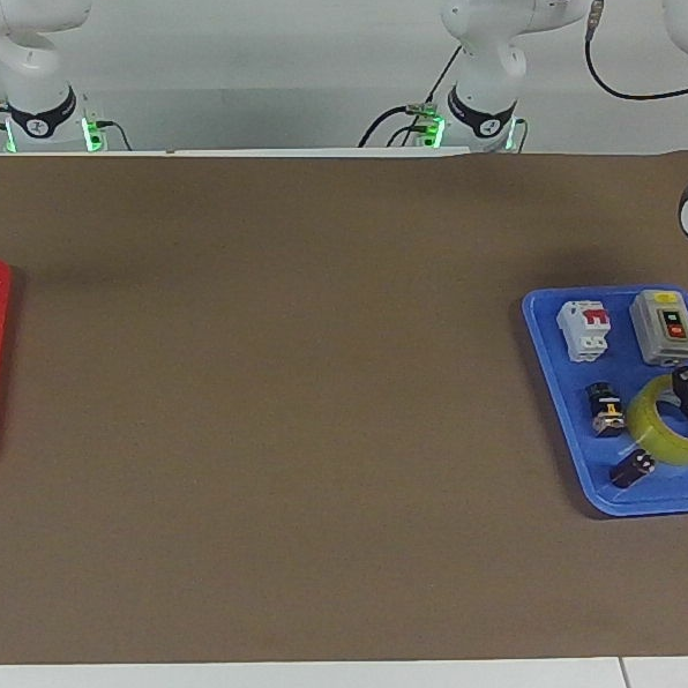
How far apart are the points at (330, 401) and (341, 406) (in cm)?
1.6
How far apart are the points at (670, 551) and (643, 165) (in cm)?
68.4
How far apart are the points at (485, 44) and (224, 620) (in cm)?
94.8
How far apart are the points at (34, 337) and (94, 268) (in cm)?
14.5
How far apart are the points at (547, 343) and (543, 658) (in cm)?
40.8
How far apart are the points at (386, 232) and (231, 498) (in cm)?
50.1
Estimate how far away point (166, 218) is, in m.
1.159
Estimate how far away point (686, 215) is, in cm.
83.6
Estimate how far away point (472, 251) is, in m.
1.130
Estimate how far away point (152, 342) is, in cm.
101.9
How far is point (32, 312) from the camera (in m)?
1.046
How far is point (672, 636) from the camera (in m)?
0.803
